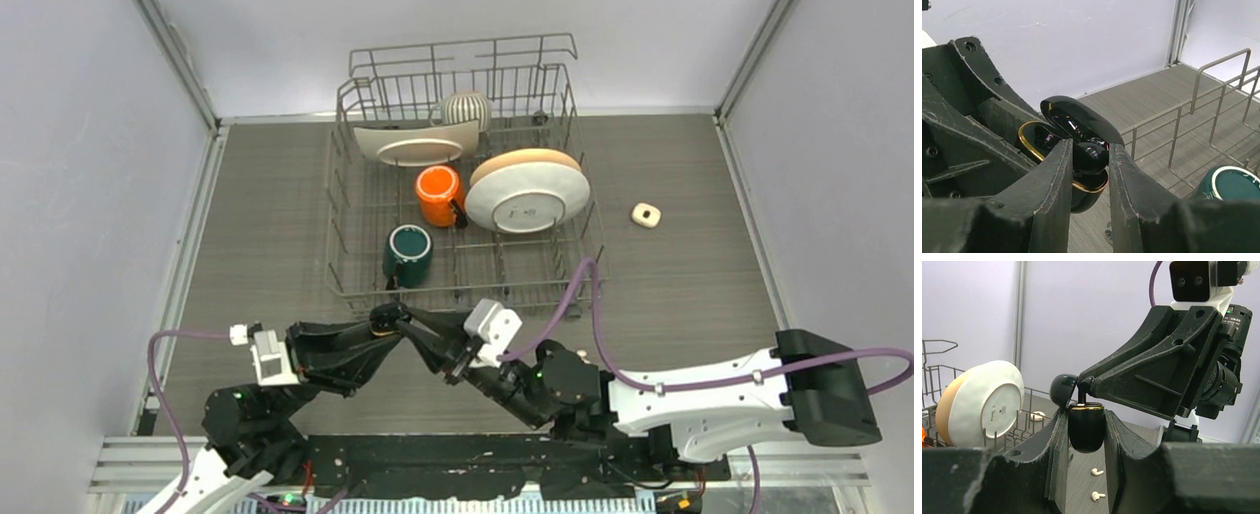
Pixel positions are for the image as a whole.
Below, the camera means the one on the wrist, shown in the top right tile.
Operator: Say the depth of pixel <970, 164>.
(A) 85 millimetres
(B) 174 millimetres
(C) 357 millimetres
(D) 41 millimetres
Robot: B
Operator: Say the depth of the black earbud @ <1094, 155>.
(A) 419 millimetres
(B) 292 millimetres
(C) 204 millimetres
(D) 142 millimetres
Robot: D
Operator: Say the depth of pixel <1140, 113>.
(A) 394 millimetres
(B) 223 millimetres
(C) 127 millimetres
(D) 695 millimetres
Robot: D
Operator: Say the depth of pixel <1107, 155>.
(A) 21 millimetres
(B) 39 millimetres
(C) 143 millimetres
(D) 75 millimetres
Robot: C
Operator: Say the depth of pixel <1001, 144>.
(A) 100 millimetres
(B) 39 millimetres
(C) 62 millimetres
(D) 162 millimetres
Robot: D
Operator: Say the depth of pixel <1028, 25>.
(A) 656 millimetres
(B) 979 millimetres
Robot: A
